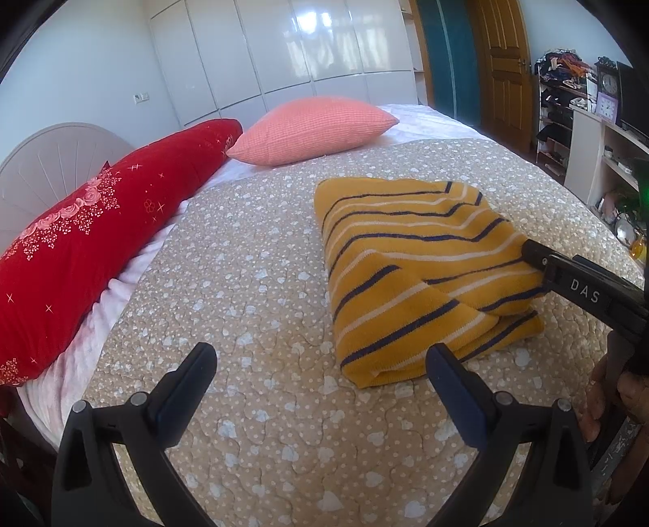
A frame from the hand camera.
Quick one: depth of the bed at 251,284 in millimetres? 291mm
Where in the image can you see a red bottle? red bottle not found
Quick check: how far is the surface at 463,219 from the pink cushion at 312,130 in millimetres? 431mm
I'd like the distance from the camera to the yellow sweater at 417,264. (Unit: millimetres) 178mm
